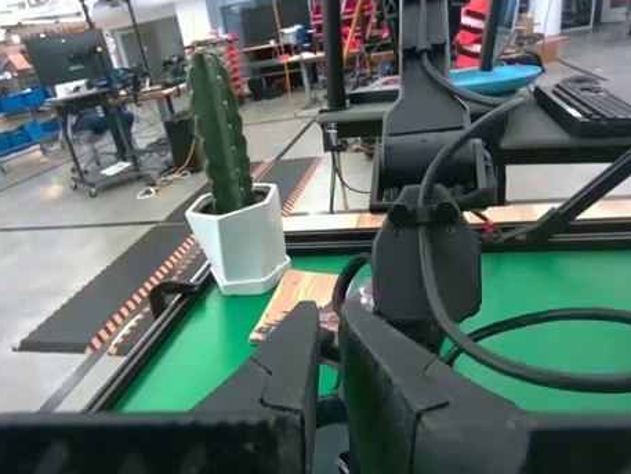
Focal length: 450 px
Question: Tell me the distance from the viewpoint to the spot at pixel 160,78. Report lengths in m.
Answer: 4.79 m

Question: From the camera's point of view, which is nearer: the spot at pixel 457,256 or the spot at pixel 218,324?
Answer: the spot at pixel 457,256

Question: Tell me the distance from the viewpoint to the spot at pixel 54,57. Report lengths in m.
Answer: 3.56 m

